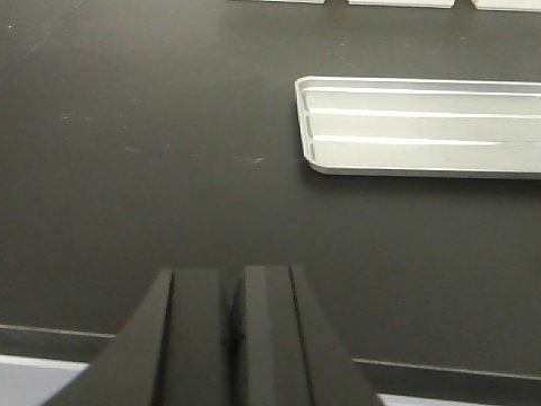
the spot at (346, 358) depth value (inches) = 3.5
depth to the spot at (120, 195) (inches) = 14.5
greater camera distance (the spot at (360, 227), the spot at (27, 353)) = spot at (360, 227)
depth at the spot at (236, 208) (inches) = 14.3
far object the spot at (443, 376) vs the spot at (427, 97) = spot at (427, 97)
